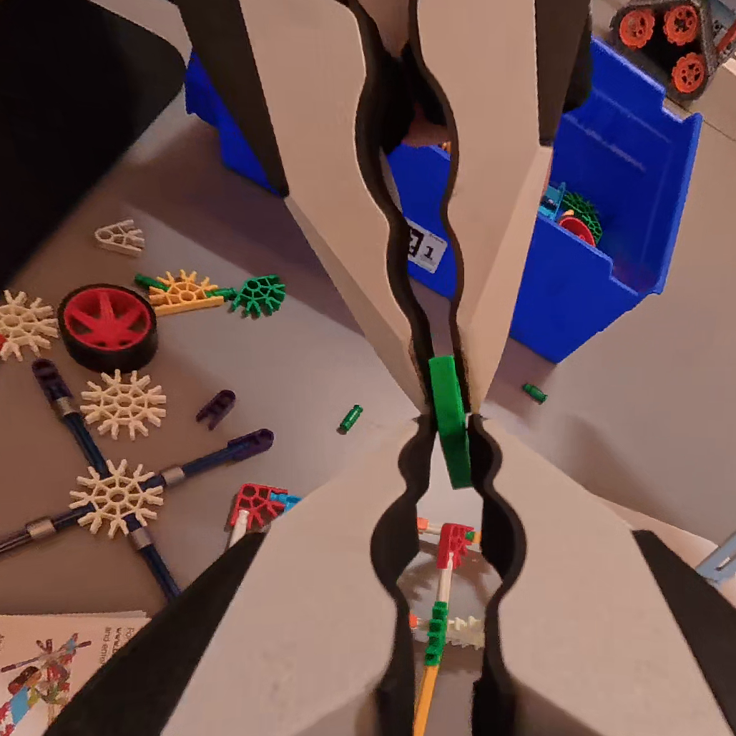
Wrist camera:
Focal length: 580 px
(1) The spot at pixel (561, 712) vs the spot at pixel (126, 410): is the first one farther from the camera? Return a boolean.
Solution: False
(2) Of the two, the spot at pixel (628, 303) and the spot at pixel (61, 592), which is closest to the camera?
Solution: The spot at pixel (61, 592)
(3) Figure out whether the spot at pixel (184, 298) or the spot at pixel (513, 111) is nearer the camera.
Solution: The spot at pixel (513, 111)
(4) Depth of the spot at pixel (366, 729) from the viewer, in inches?
Solution: Approx. 2.5 inches
(5) distance the spot at pixel (561, 712) and the spot at pixel (366, 729)
Use inches.
Solution: Approx. 0.9 inches
